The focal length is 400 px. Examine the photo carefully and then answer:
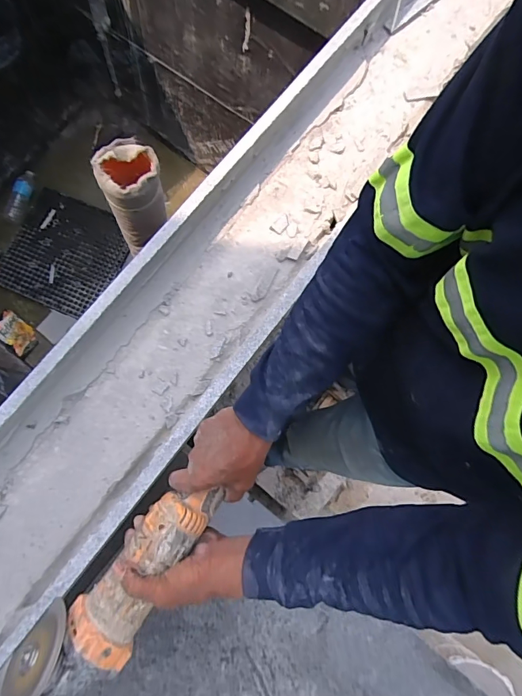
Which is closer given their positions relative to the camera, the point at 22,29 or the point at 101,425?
the point at 101,425

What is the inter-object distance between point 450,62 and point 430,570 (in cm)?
76.6

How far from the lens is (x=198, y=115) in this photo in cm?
143.0

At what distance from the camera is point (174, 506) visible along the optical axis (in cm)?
47.1

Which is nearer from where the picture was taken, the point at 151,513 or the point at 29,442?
the point at 151,513

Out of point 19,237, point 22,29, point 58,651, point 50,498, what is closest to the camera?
point 58,651

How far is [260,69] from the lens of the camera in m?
1.081

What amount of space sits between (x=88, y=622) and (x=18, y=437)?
0.805 feet

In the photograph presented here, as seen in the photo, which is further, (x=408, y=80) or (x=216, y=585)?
(x=408, y=80)

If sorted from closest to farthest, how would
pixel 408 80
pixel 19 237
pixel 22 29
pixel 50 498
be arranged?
pixel 50 498
pixel 408 80
pixel 22 29
pixel 19 237

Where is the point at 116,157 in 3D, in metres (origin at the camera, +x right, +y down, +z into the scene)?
(-0.214, -0.280, 0.549)

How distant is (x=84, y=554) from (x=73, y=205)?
154.8 cm

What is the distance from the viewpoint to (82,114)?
158.7 cm

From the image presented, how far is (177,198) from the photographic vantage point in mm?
1776

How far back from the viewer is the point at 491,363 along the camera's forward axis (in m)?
0.328

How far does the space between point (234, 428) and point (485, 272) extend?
287mm

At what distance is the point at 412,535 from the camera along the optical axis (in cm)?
37.6

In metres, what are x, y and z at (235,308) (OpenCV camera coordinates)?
(-0.043, -0.062, 0.603)

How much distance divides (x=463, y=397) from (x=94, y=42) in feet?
5.740

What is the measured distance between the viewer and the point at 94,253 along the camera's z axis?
160.8cm

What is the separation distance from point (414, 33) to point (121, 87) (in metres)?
1.289

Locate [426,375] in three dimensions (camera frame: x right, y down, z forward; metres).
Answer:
(0.149, 0.023, 0.402)

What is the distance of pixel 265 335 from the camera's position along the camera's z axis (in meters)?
0.537
